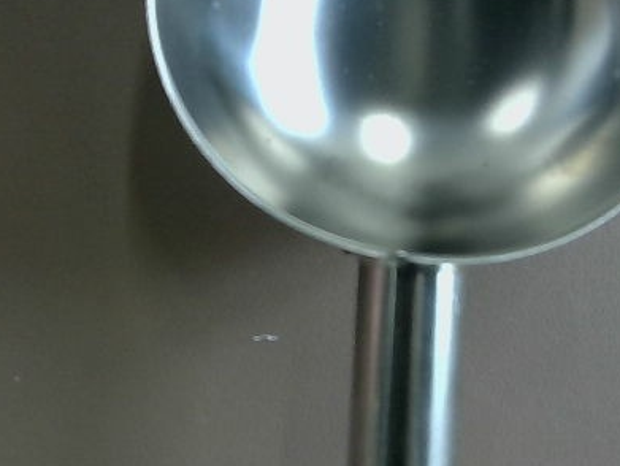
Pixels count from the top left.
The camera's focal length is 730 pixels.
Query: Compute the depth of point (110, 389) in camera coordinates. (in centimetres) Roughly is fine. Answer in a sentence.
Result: From the viewpoint of this photo, point (110, 389) is 17 cm away.
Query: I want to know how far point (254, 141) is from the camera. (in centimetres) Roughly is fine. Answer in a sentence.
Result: In this image, the depth of point (254, 141) is roughly 14 cm.
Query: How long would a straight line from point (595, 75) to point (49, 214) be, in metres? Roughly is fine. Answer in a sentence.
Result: Point (595, 75) and point (49, 214) sit about 0.12 m from each other.
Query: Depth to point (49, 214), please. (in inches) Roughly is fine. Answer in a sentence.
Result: From the lens, point (49, 214) is about 7 in away.
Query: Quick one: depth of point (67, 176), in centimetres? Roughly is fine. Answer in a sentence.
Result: From the lens, point (67, 176) is about 17 cm away.
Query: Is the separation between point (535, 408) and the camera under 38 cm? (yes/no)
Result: Yes
